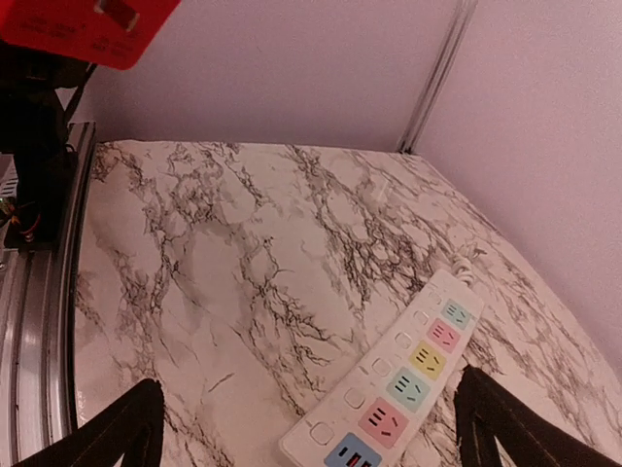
Seen from the hand camera, aiming at the red cube near (87, 29) calls for a shift up.
The strip near (403, 394) lies roughly 198 millimeters from the fingertips.
In the pointing direction, the distance still to close between the jaws and the red cube near (87, 29) is 28 millimeters.
The side-to-side move that centers the gripper on the red cube near (87, 29) is 63 millimeters left.
